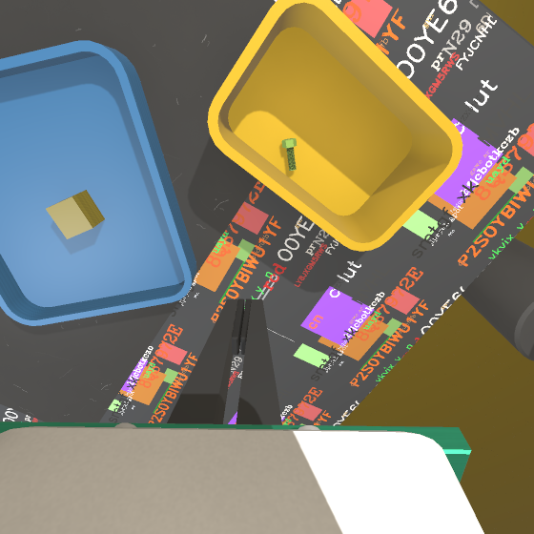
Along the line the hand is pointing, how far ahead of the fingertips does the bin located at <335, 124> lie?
168 millimeters

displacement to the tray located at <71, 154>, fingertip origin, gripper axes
Left: 145 millimeters, then up: 34 millimeters, then forward: 163 millimeters

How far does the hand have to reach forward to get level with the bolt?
160 millimeters

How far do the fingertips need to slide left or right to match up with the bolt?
Right: 23 millimeters

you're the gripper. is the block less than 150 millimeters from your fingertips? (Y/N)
N

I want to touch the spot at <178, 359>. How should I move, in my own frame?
Left: 85 millimeters, then down: 168 millimeters, then forward: 169 millimeters

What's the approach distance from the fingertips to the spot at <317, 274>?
172 millimeters

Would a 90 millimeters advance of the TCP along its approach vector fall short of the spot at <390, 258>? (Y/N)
Y

